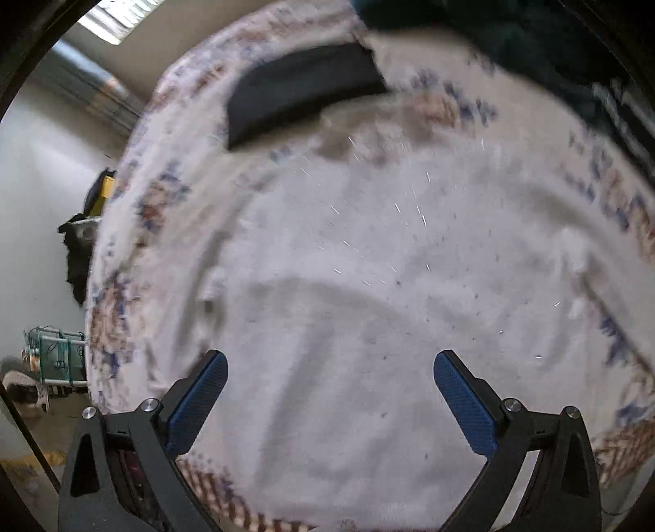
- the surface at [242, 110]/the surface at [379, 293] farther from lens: surface at [242, 110]
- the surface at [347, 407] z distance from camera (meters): 0.232
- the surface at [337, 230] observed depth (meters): 0.268
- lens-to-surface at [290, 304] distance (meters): 0.273
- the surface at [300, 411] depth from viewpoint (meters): 0.246
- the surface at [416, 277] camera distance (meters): 0.230
